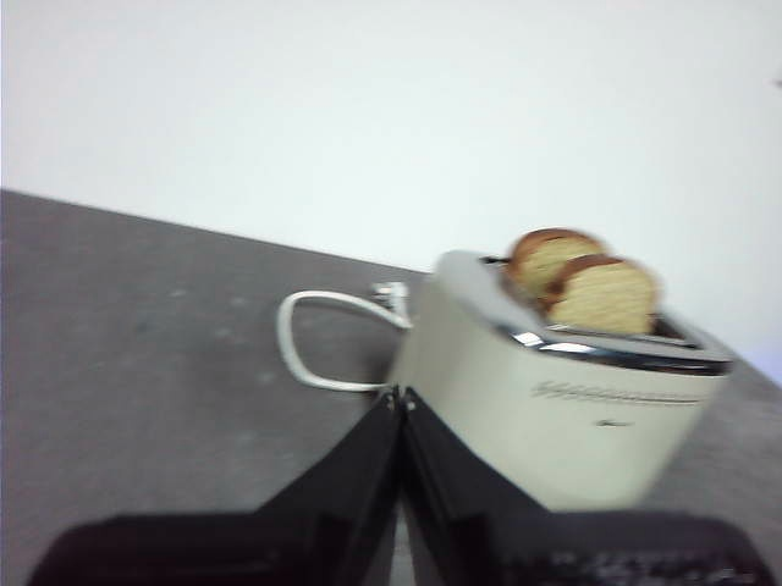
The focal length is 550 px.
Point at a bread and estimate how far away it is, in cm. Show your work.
Position in the image: (601, 297)
Endpoints: (547, 285), (655, 299)
Apparent span = sqrt((655 - 547)**2 + (299 - 285)**2) = 109 px
True span ~ 9.0 cm
Depth = focal length * true span / apparent span = 550 * 9.0 / 109 = 45.4 cm
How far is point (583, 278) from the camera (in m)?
0.409
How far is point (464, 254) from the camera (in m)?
0.475
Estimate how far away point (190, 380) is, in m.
0.507
